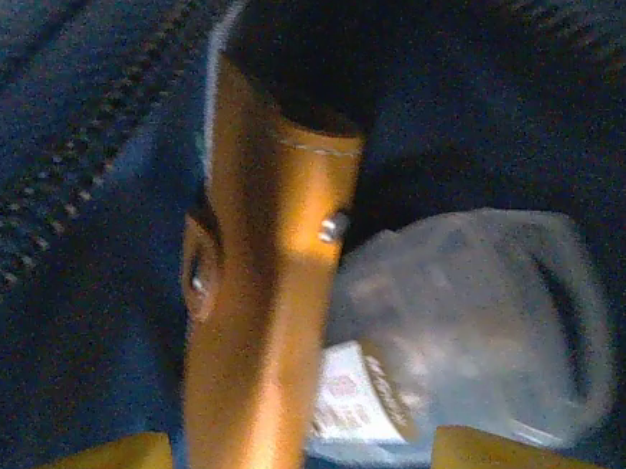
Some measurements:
From where the picture was taken, the spot at (210,446) is about 13 cm away.
The spot at (246,392) lies at roughly 12 cm from the camera.
Looking through the camera, the orange case near (260,377) is about 12 cm away.
In this photo, of the spot at (249,334) and the spot at (155,466), the one closer to the camera is the spot at (155,466).
